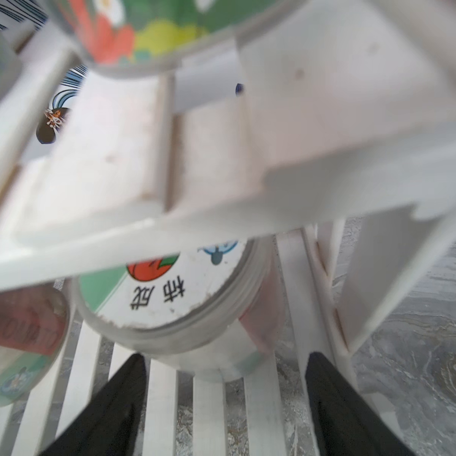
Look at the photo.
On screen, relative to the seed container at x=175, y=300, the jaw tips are lower.
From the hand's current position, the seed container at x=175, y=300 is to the left.
